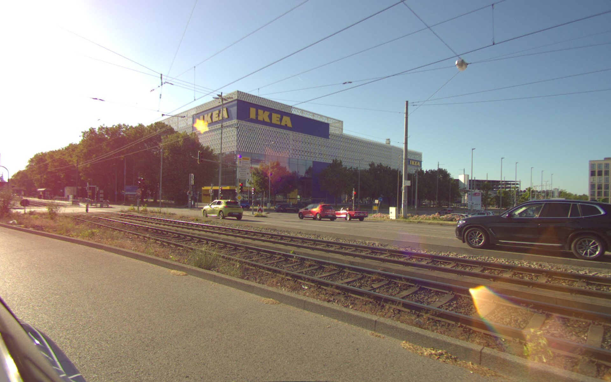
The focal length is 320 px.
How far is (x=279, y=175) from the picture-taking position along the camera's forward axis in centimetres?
7723

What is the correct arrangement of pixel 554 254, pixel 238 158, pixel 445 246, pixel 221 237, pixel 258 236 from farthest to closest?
1. pixel 238 158
2. pixel 258 236
3. pixel 221 237
4. pixel 445 246
5. pixel 554 254

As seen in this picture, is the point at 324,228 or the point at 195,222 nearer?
the point at 324,228

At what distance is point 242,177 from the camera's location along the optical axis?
34.7 meters

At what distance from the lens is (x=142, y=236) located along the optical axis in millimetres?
13103

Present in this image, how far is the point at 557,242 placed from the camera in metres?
9.21

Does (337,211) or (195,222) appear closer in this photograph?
(195,222)

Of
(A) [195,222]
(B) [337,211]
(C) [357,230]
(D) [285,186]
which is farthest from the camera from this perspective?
(D) [285,186]

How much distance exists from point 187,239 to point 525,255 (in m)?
11.7

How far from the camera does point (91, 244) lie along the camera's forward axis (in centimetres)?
887

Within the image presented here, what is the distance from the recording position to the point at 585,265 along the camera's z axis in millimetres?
7772

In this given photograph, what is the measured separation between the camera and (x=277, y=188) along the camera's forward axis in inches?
3118

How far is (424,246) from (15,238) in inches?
537

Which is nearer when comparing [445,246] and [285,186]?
[445,246]

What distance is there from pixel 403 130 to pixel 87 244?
29829 mm

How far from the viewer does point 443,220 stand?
82.6 ft

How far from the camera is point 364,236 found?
1253 centimetres

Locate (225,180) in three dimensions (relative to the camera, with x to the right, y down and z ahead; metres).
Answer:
(-9.66, -1.10, 40.53)

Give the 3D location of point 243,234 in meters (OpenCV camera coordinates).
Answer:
(-2.44, 1.83, 13.42)

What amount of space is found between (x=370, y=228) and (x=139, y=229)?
40.1 feet

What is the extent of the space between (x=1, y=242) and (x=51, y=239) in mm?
1233

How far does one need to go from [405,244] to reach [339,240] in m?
2.55

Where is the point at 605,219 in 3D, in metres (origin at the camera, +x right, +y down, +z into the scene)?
(8.24, 0.77, 8.59)
